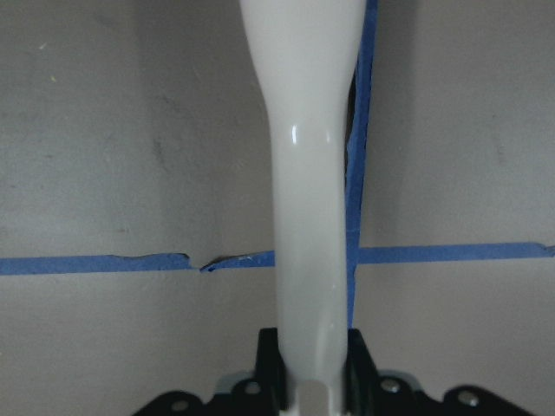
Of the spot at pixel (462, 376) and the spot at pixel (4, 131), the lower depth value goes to the spot at pixel (4, 131).
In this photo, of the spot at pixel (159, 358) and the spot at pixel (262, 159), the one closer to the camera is the spot at pixel (262, 159).
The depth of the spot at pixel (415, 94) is 7.2 inches.
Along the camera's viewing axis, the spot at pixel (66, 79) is 6.8 inches out.
